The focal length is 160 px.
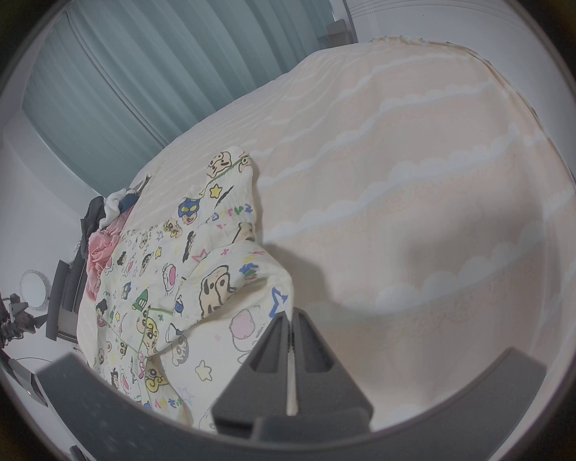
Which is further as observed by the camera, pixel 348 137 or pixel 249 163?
pixel 249 163

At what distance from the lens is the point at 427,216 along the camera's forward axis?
84 millimetres

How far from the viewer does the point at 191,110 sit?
39.17 inches

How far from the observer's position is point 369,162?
12.3 cm

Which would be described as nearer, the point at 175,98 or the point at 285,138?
the point at 285,138

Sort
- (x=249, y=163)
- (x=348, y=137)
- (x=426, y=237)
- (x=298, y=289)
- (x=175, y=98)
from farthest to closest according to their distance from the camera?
(x=175, y=98), (x=249, y=163), (x=348, y=137), (x=298, y=289), (x=426, y=237)

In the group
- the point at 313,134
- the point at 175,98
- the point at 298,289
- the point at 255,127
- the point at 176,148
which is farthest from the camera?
the point at 175,98

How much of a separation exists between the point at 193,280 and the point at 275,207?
0.11m

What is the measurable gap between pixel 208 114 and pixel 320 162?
4.776ft

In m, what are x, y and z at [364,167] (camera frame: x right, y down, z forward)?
(0.067, -0.055, 0.124)

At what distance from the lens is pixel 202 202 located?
0.24m

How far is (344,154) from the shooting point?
0.471ft

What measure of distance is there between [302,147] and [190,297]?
20.7cm

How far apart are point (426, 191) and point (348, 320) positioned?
0.10 m

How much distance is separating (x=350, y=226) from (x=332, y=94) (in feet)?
0.70

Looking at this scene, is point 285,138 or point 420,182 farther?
point 285,138

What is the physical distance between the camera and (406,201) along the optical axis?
9.4 cm

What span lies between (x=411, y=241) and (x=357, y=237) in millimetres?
36

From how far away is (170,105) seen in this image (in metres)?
0.91

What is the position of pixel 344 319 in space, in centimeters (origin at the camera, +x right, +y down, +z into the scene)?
(3.5, 5.5, 8.8)

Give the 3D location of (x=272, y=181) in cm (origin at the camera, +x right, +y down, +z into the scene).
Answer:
(-2.0, -6.2, 19.5)

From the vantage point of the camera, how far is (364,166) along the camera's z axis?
12.5 centimetres

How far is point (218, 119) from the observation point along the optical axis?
0.64 m
